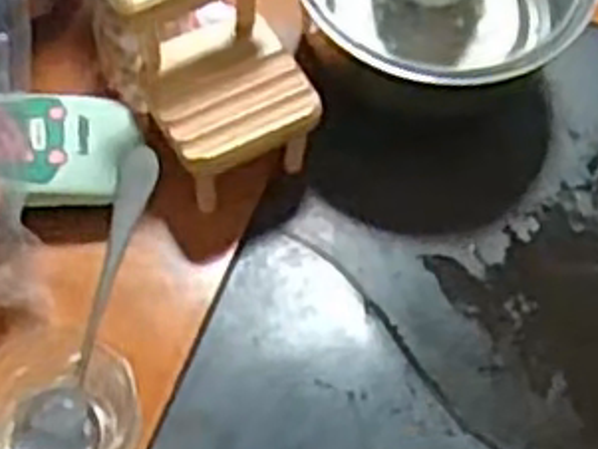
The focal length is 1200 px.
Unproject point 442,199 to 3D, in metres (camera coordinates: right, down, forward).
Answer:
(0.078, -0.014, 0.657)

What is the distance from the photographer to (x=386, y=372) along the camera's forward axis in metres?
0.61

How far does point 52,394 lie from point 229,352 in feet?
0.36

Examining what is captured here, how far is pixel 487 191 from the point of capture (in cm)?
66.4

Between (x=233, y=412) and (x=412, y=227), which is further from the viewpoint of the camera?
(x=412, y=227)

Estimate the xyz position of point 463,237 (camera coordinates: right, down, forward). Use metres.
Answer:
(0.089, 0.007, 0.657)

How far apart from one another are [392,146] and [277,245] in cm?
8.3

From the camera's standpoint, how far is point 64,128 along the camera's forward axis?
2.036ft

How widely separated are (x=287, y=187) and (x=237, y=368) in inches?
4.22

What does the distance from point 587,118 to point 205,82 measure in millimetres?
225

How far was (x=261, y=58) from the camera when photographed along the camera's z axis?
623 millimetres

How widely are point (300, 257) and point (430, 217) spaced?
0.07 meters

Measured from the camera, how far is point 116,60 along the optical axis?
2.188ft

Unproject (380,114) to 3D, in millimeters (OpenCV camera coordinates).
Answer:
(44, -60, 656)

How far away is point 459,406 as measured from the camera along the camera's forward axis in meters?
0.61

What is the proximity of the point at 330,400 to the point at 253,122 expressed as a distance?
145mm

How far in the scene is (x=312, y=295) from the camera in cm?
62.9

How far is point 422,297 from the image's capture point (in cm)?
63.5

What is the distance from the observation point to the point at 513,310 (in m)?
0.64
